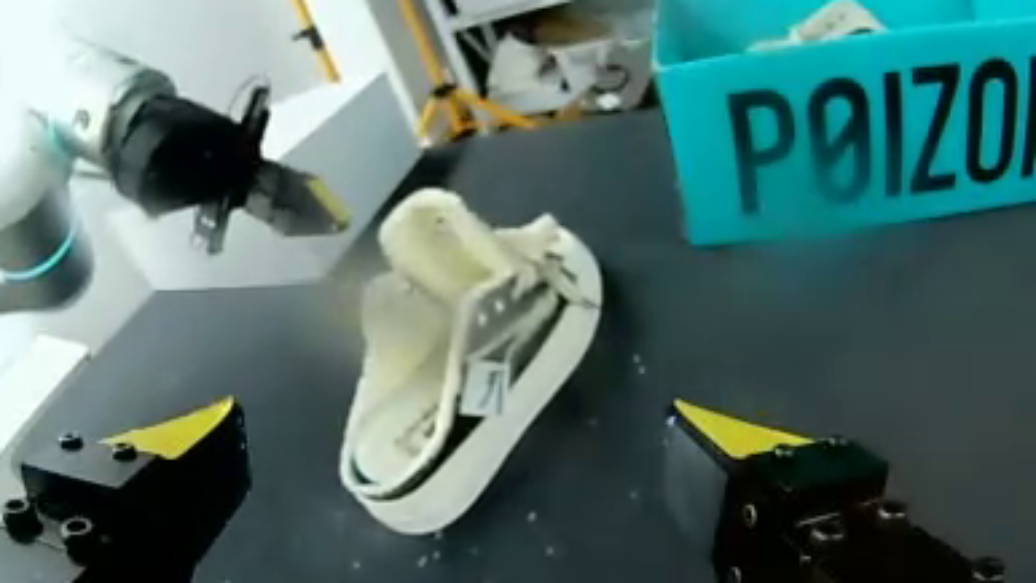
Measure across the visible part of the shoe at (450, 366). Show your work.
True span: about 12.9 cm
Endpoints: (362, 343), (554, 395)
Apparent span = sqrt((554 - 362)^2 + (395 - 343)^2) = 199 px
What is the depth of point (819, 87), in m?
0.324
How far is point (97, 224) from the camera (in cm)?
144.0
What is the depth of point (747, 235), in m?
0.412
